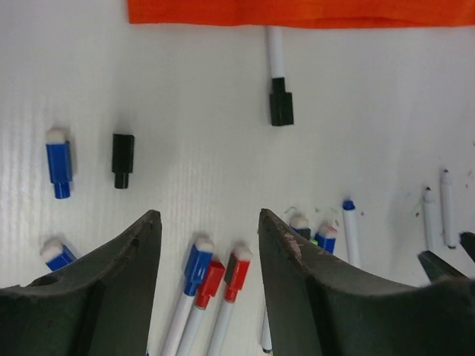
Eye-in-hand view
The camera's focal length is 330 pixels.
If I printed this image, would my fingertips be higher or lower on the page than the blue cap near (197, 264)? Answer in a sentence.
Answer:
The fingertips are higher in the image.
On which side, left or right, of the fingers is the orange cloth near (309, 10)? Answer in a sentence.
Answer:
To reach the orange cloth near (309, 10), the hand has to go right.
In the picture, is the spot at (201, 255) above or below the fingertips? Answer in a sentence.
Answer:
The spot at (201, 255) appears below the fingertips in the picture.
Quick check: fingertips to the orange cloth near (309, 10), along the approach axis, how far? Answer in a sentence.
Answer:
The axial distance from the jaws to the orange cloth near (309, 10) is 137 millimetres.
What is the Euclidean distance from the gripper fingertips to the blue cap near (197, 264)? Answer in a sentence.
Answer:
Measured from the fingertips, the blue cap near (197, 264) is 92 millimetres away.
